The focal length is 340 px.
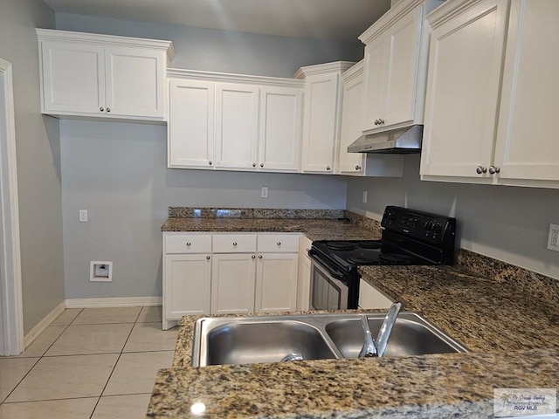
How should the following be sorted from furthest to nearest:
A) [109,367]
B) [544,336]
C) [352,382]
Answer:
[109,367] → [544,336] → [352,382]

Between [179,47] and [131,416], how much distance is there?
10.1 ft

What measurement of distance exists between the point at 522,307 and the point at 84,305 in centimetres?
360

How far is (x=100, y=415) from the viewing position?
6.39 ft

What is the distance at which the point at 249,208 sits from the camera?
361 cm

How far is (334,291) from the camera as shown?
2.15 m

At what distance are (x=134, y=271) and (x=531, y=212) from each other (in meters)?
3.32

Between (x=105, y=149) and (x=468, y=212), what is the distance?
3134mm

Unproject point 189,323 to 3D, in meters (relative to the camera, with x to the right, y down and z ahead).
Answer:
(-0.30, 0.38, 1.13)

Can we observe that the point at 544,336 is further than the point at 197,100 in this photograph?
No

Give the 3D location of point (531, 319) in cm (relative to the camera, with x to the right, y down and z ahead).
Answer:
(92, 41, 125)

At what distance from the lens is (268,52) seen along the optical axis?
348 cm

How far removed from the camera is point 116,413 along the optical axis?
197cm

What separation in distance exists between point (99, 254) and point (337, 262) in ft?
8.29

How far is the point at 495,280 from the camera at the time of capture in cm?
173

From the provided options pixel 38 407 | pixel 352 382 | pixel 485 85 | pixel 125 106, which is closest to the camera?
pixel 352 382

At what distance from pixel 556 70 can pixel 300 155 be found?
2344 millimetres

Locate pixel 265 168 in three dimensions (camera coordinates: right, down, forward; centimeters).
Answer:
(-13, -40, 332)

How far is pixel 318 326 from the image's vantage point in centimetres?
116

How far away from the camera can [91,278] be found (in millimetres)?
3402

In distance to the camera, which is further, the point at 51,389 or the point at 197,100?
the point at 197,100

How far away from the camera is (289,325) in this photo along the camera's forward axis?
1170 millimetres

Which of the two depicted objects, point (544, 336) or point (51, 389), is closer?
point (544, 336)
